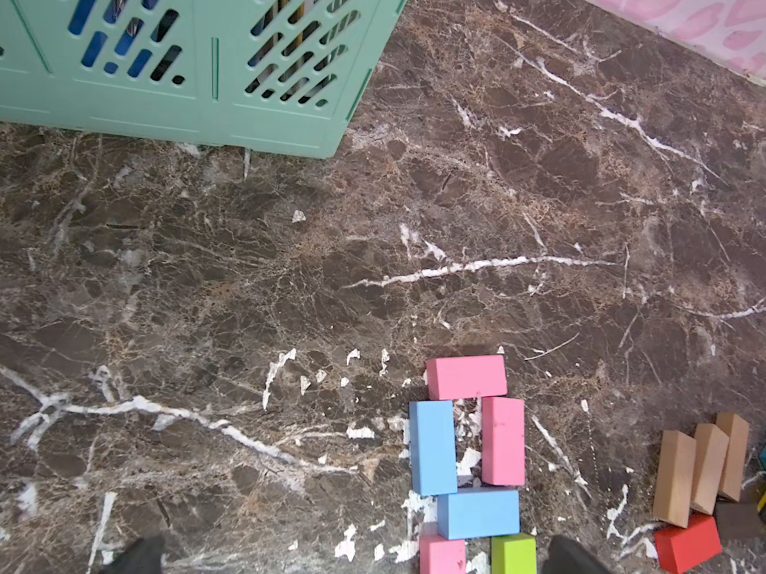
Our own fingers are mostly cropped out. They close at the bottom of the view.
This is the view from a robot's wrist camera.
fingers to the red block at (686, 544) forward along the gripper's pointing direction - 17 cm
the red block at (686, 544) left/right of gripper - Right
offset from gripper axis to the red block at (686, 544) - Right: 29 cm, then down: 22 cm
